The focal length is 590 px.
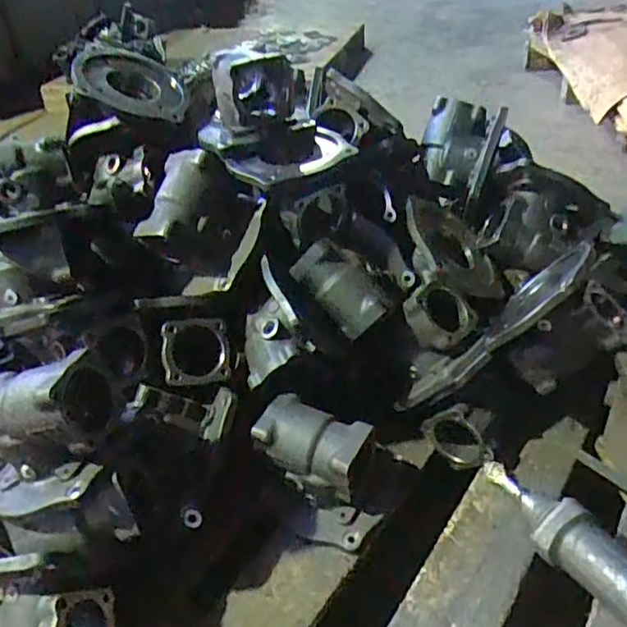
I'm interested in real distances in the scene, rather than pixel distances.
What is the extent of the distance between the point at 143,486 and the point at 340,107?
0.601 meters

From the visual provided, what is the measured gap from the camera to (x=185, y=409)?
0.712 m

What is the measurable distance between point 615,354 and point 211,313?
0.480m

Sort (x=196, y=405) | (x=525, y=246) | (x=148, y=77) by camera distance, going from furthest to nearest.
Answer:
(x=148, y=77) > (x=525, y=246) > (x=196, y=405)

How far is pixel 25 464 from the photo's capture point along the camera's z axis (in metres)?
0.578

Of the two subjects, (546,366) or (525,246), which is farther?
(525,246)

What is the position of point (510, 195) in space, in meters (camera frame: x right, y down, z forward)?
(0.261, -0.155, 0.783)

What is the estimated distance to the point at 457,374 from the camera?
2.370 ft

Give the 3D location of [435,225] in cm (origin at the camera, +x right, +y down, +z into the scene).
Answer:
(16.6, -12.0, 80.7)

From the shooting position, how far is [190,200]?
2.437 feet

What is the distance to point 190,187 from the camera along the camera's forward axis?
0.742 metres

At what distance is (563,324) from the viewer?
668mm

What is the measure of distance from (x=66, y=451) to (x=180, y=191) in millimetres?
338

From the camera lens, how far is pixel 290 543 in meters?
0.671

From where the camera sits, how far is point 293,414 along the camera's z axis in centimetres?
68.9

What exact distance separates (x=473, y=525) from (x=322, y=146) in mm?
515

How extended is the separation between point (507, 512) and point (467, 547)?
0.220 feet

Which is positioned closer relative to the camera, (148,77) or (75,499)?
(75,499)

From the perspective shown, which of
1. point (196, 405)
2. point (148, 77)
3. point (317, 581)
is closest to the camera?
point (317, 581)

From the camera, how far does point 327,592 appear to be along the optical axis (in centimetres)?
62.8

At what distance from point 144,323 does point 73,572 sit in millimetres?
283

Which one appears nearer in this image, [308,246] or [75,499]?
[75,499]

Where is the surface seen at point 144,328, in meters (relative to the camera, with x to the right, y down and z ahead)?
(-0.208, 0.019, 0.727)
